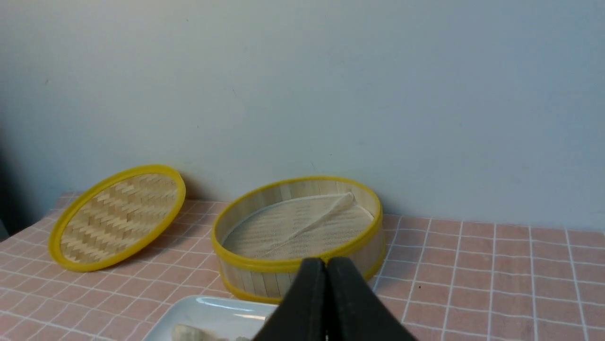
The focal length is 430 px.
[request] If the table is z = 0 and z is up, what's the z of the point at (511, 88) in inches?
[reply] 8.3
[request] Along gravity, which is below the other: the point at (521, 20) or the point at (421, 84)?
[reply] point at (421, 84)
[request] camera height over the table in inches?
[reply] 15.2
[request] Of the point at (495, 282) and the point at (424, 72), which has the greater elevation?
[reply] point at (424, 72)
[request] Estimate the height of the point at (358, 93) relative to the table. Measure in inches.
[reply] 8.4
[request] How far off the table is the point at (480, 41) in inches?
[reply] 10.9
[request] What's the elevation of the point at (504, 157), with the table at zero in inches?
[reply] 4.3
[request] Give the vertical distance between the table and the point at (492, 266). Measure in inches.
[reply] 0.0
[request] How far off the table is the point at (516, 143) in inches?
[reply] 5.2
